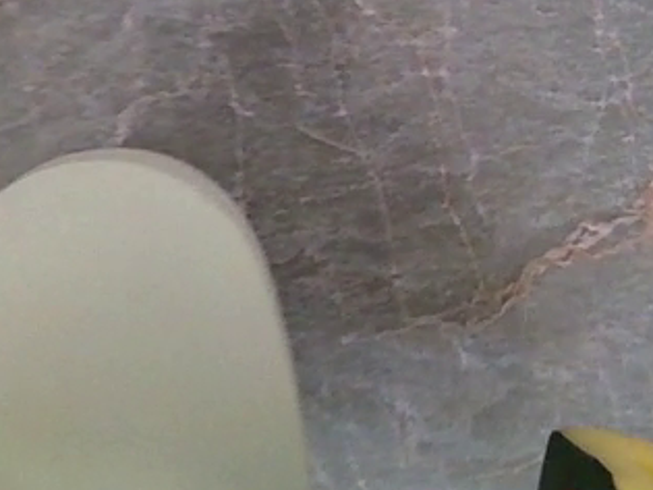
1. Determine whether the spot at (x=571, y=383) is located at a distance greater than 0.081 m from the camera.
Yes
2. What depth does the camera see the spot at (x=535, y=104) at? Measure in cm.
About 11.7 cm from the camera.
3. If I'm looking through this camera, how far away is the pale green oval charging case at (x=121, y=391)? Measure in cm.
It's 8.8 cm away.
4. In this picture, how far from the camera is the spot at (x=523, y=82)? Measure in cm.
Roughly 11.6 cm.
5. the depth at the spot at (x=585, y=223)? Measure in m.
The camera is 0.122 m from the spot at (x=585, y=223).
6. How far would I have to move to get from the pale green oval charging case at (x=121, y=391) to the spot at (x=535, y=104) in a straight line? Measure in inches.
They're about 2.7 in apart.
